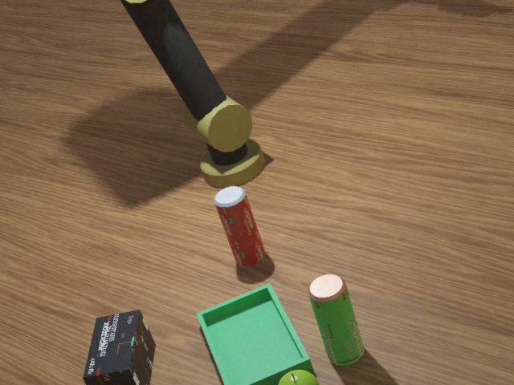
Quick sanity check: the box at (120, 351) more than 2m out from the camera? No
The spot at (418, 52) is how far from the camera? 2.01m
Depth estimate for the can at (336, 319), please. 1.29m
How much distance separates the camera from the tray at (253, 339)? 1.44m
From this vantage point, how far off is the spot at (184, 130)? 2.01m
Give the depth of the spot at (97, 319) relative to the camera. 1.45m
